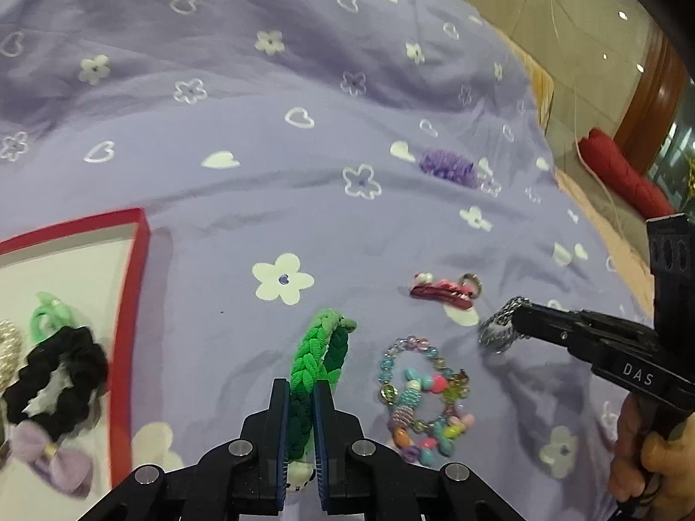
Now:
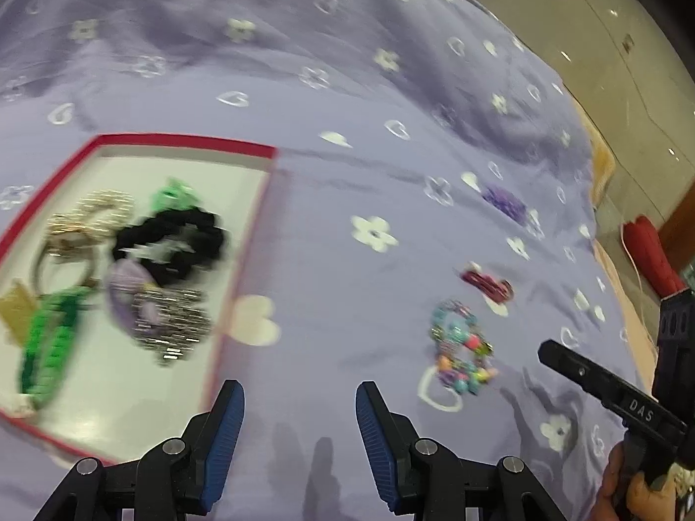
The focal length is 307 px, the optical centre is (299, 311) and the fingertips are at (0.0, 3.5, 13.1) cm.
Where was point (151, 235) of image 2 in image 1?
[41, 375]
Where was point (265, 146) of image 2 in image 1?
[129, 209]
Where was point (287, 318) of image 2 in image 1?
[189, 445]
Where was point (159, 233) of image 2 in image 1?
[46, 371]
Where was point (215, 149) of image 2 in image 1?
[82, 231]
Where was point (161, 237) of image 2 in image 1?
[49, 378]
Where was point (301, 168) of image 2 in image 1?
[181, 219]
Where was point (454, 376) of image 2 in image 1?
[417, 451]
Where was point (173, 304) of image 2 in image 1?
[71, 462]
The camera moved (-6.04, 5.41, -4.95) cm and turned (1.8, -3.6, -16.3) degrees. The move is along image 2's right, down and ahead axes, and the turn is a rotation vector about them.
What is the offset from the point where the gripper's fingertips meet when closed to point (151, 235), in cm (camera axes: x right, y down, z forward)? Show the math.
Same point in image 1: (41, 375)
Lens distortion: too large to triangulate
Depth by eye ≈ 18.6 cm
Right of the camera ≈ -10.1 cm
Down from the camera ≈ -5.2 cm
From the fingertips = (right, down, depth) − fingertips = (-10.1, -5.2, 18.6) − (0.0, 3.5, 13.1) = (-10.1, -8.7, 5.5) cm
Between the fingers? no
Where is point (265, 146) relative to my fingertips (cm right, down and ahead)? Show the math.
Same point in image 1: (129, 209)
Lens distortion: too large to triangulate
Depth by eye ≈ 26.6 cm
Right of the camera ≈ -3.3 cm
Down from the camera ≈ -16.1 cm
From the fingertips = (right, down, depth) − fingertips = (-3.3, -16.1, 26.6) − (0.0, 3.5, 13.1) = (-3.3, -19.6, 13.5) cm
Between the fingers? no
